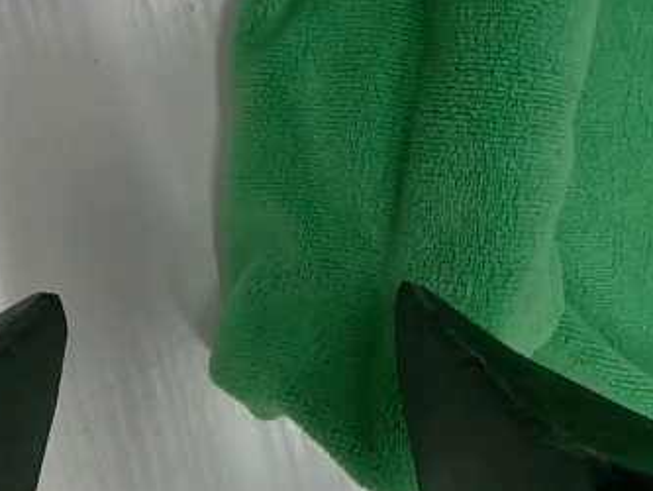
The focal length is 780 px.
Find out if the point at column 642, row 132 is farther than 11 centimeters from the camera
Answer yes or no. yes
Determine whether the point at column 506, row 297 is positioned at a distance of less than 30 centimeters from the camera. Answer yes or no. yes
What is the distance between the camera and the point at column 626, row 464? approx. 6.8 centimeters
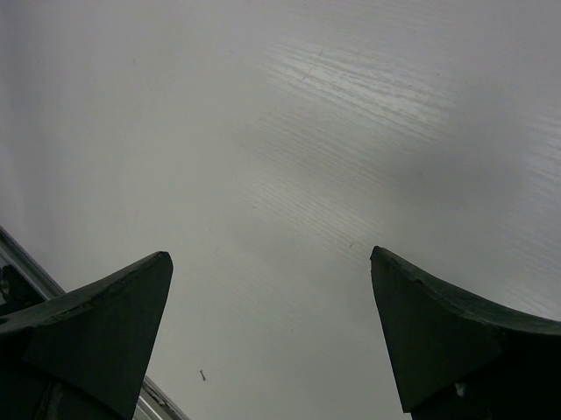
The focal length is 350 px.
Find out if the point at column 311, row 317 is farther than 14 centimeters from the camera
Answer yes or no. yes
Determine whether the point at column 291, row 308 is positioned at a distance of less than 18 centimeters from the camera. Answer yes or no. no
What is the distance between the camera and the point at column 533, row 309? approx. 19.3 centimeters
